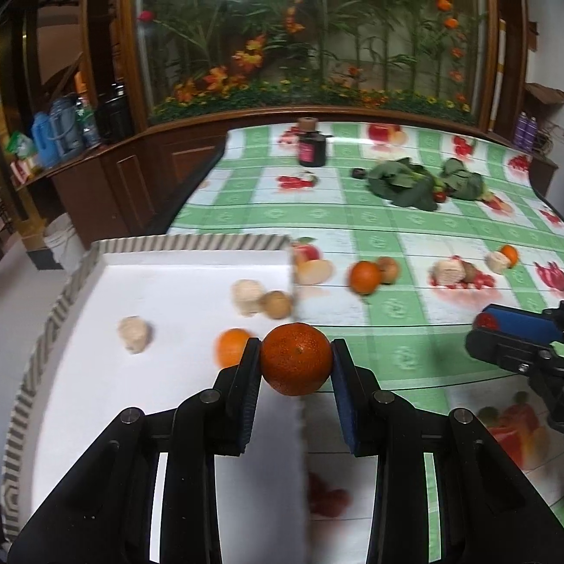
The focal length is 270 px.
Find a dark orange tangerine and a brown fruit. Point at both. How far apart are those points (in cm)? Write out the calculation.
Dark orange tangerine: at (296, 359), depth ≈ 10.4 cm
Brown fruit: at (279, 305), depth ≈ 21.4 cm
Gap in the image plane ≈ 1.9 cm
Depth gap = 21.4 − 10.4 = 11.0 cm
Total distance = √(gap in the image plane² + depth gap²) = √(1.9² + 11.0²) = 11.2 cm
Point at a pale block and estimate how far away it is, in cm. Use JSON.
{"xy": [448, 274], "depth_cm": 24.3}
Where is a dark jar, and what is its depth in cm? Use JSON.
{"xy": [311, 148], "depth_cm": 43.5}
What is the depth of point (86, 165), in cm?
92.4
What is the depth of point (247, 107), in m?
1.026
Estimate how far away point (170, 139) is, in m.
1.063
